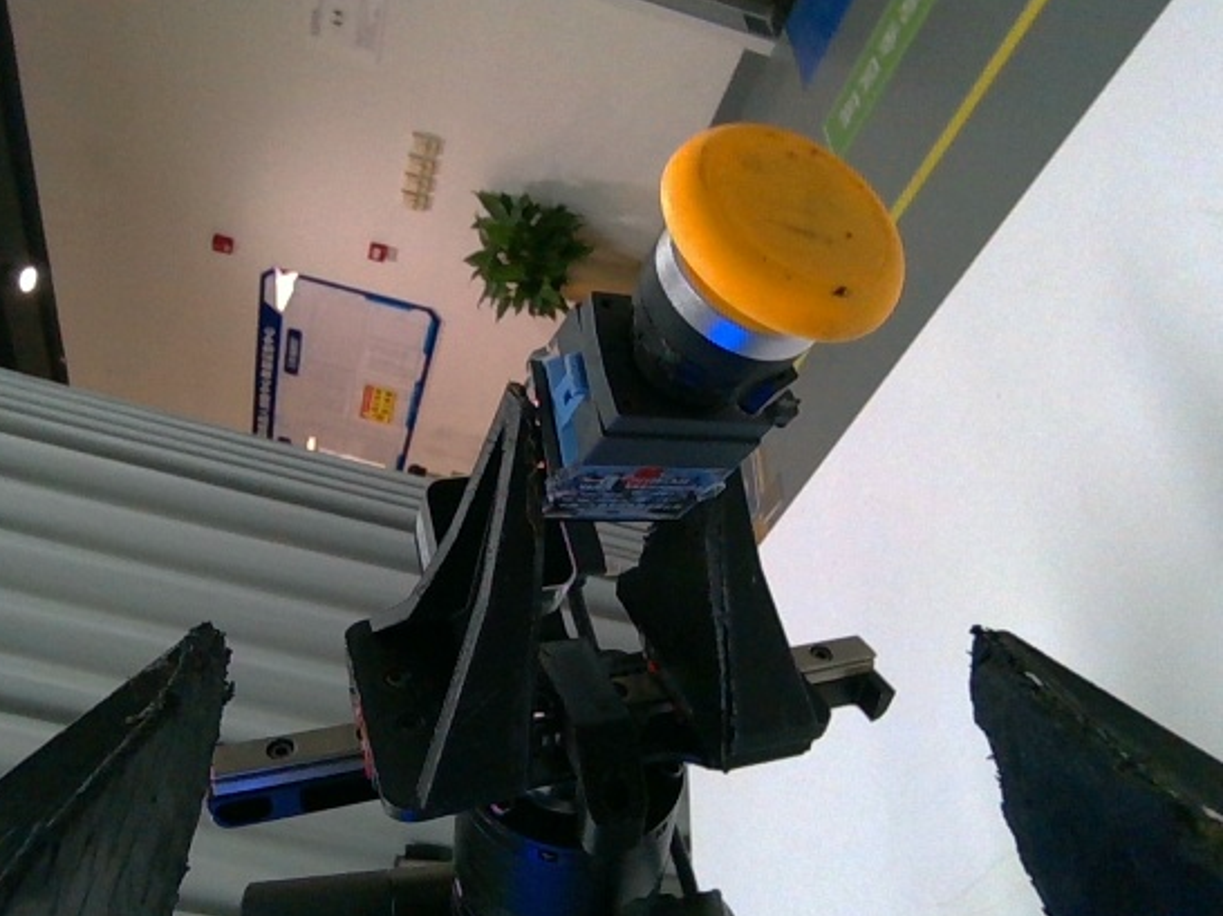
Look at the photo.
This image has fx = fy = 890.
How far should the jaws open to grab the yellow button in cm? 3.4 cm.
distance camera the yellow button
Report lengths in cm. 11.9 cm.
